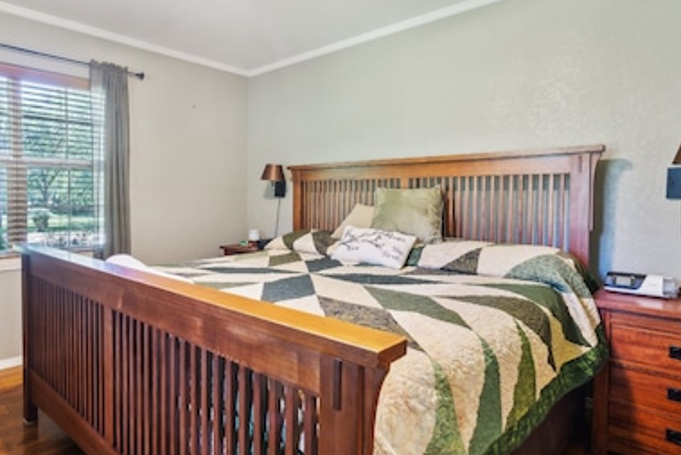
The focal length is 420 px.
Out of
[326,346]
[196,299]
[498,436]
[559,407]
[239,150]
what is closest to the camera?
[326,346]

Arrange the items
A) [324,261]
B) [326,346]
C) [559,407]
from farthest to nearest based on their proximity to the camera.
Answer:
[324,261]
[559,407]
[326,346]

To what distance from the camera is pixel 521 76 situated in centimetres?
276

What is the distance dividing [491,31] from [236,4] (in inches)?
64.9

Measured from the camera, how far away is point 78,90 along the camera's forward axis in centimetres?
271

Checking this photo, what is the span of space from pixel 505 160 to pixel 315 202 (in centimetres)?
150

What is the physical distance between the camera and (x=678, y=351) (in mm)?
2115

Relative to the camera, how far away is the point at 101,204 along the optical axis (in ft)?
9.48

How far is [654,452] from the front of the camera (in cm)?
220

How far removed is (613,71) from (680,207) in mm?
760

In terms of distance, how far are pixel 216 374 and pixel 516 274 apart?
1725mm

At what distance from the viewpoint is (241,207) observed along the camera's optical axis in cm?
410

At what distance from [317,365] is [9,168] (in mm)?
2778

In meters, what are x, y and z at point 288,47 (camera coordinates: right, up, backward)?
(-0.48, 1.55, -3.45)

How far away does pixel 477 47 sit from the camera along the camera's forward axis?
9.43 feet

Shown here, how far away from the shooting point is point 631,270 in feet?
8.42

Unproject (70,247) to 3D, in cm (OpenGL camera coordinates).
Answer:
(-200, -15, -276)

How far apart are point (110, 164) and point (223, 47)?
4.54 feet

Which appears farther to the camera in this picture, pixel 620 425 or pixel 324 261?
pixel 324 261

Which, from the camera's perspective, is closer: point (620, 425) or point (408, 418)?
point (408, 418)

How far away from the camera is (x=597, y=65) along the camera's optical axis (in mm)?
2560

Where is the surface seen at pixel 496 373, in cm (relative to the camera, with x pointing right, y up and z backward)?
(44, -43, -145)

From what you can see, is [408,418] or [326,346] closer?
[326,346]
